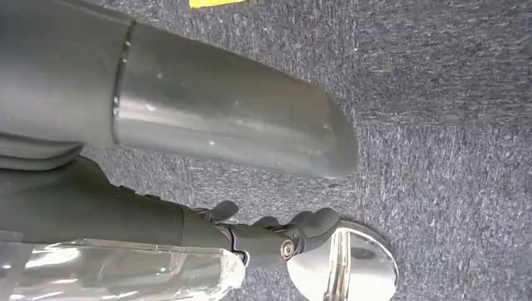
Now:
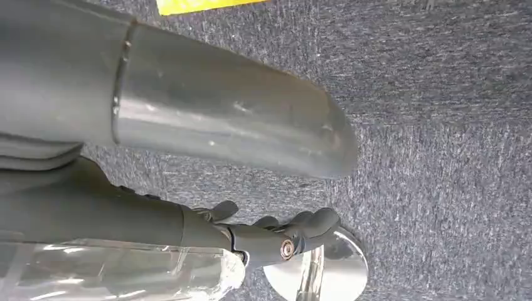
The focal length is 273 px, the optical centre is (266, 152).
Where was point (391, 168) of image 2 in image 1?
[429, 171]
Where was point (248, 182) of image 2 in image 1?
[275, 180]
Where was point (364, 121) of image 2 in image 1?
[402, 120]
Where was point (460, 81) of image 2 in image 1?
[515, 78]
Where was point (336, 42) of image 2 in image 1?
[376, 36]
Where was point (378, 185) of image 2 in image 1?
[414, 188]
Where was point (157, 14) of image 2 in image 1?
[188, 7]
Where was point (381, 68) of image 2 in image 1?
[425, 64]
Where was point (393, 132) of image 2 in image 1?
[434, 132]
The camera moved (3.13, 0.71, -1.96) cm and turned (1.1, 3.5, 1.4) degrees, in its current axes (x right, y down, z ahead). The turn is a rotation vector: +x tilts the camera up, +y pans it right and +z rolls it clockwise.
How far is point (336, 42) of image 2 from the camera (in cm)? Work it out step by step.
Same point in image 1: (376, 36)
Lens distortion: small
Corrected for the turn = (376, 36) rotated by (-1.1, -3.5, -1.4) degrees = (354, 42)
Parallax in x = 354 - 336 = 18 px
Pixels from centre = 354 - 266 = 88 px
Depth = (focal length · move right - pixels from centre · move ahead) / parallax = (273 · 3.13 - 88 · (-1.96)) / 18 = (854.49 - (-172.48)) / 18 = 1026.97 / 18 = 57.1 cm
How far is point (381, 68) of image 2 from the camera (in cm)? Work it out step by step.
Same point in image 1: (425, 64)
Lens distortion: small
Corrected for the turn = (425, 64) rotated by (-1.1, -3.5, -1.4) degrees = (401, 69)
Parallax in x = 401 - 381 = 20 px
Pixels from centre = 401 - 266 = 135 px
Depth = (focal length · move right - pixels from centre · move ahead) / parallax = (273 · 3.13 - 135 · (-1.96)) / 20 = (854.49 - (-264.6)) / 20 = 1119.09 / 20 = 56.0 cm
